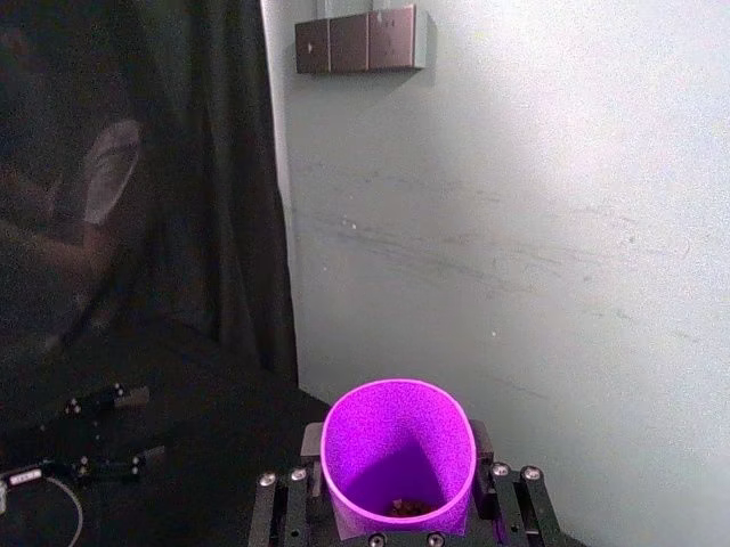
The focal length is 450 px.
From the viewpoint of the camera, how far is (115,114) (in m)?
0.787

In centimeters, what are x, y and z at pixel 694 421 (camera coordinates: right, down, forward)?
(46.4, 20.7, 62.6)

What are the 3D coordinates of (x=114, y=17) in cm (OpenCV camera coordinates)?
(-42.2, -43.5, 75.3)

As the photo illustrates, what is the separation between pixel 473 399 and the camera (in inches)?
33.61

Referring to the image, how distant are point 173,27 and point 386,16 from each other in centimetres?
39.5

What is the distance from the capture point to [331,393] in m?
1.133

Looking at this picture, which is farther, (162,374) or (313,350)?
(313,350)

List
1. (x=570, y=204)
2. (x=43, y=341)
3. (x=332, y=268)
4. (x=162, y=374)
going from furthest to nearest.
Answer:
1. (x=332, y=268)
2. (x=43, y=341)
3. (x=162, y=374)
4. (x=570, y=204)

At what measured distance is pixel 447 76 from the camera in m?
0.711

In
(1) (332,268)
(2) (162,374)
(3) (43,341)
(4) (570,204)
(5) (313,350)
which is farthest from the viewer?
(5) (313,350)

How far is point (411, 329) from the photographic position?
2.957 ft

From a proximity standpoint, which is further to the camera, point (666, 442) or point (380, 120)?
point (380, 120)

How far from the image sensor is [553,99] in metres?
0.623

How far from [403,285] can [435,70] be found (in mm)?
389

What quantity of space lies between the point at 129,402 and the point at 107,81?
586 mm

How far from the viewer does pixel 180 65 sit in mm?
833

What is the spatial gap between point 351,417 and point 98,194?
0.817m

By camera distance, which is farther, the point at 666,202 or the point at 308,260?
the point at 308,260

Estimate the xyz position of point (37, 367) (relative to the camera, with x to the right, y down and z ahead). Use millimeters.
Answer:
(-551, 158, 750)

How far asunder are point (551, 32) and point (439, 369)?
1.960ft

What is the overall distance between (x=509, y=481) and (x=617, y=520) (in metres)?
0.798

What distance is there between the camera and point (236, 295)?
39.89 inches

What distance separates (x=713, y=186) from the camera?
1.768 feet
